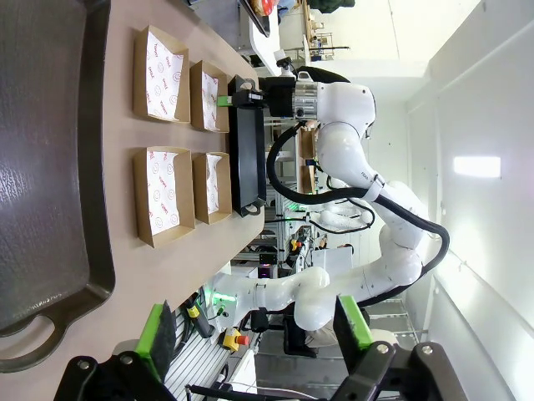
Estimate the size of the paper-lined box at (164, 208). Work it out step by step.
Actual span: about 15.5 cm
Opposite edges: (161, 146), (167, 243)
Apparent span = sqrt((167 - 161)^2 + (243 - 146)^2) = 97 px
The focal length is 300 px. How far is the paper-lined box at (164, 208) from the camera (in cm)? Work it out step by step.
Distance = focal length * actual span / apparent span = 300 * 15.5 / 97 = 47.9 cm
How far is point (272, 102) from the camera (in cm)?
62.4
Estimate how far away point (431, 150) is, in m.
3.688
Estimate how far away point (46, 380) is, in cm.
22.5
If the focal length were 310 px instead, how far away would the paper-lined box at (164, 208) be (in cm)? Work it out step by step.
Distance = focal length * actual span / apparent span = 310 * 15.5 / 97 = 49.5 cm
